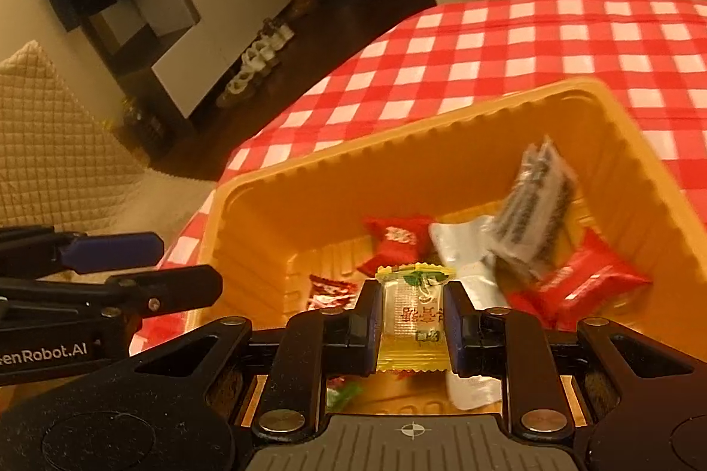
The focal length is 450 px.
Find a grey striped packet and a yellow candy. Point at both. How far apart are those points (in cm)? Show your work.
Grey striped packet: at (533, 213), depth ≈ 25.1 cm
Yellow candy: at (414, 309), depth ≈ 13.4 cm
Offset across the image ≈ 7.3 cm
Depth offset = 25.1 - 13.4 = 11.7 cm
Distance = √(offset across the image² + depth offset²) = √(7.3² + 11.7²) = 13.8 cm
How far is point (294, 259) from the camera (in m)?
0.32
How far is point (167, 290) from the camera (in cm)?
15.8
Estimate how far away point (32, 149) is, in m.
0.83
